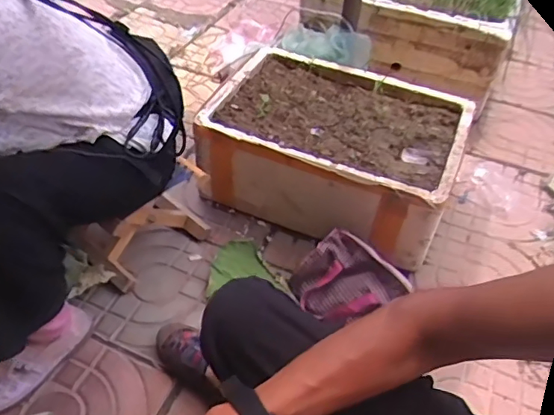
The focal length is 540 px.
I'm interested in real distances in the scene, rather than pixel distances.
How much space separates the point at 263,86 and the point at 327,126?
179 millimetres

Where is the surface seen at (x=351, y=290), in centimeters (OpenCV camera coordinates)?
(13.5, 15.1, 97.3)

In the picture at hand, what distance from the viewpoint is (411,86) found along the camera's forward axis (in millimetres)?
1193

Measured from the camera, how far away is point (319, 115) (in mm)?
1171

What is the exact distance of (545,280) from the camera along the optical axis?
410mm

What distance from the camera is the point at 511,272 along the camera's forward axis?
43.25 inches

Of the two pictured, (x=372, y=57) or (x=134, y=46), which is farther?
(x=372, y=57)

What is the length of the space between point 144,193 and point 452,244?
2.189 ft

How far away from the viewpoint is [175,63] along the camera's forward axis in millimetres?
1595

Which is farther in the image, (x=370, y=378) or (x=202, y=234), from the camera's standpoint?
(x=202, y=234)

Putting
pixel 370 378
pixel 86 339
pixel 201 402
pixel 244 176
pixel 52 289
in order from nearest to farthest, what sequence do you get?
pixel 370 378, pixel 52 289, pixel 201 402, pixel 86 339, pixel 244 176

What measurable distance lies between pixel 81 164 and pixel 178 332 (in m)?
0.352

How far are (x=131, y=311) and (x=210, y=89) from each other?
750 millimetres

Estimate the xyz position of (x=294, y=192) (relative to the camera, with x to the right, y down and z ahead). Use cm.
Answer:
(3.6, -3.0, 110.7)

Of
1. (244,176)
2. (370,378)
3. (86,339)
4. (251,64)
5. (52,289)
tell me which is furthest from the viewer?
(251,64)

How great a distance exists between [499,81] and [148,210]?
1027mm

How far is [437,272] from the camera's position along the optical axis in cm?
109.8

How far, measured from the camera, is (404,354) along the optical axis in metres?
0.456

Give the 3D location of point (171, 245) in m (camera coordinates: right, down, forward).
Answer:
(-0.226, 0.082, 1.147)

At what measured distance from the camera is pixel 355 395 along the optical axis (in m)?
0.463

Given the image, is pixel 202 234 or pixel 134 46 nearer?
pixel 134 46

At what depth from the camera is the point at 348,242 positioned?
3.326ft

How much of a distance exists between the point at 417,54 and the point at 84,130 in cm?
85.0
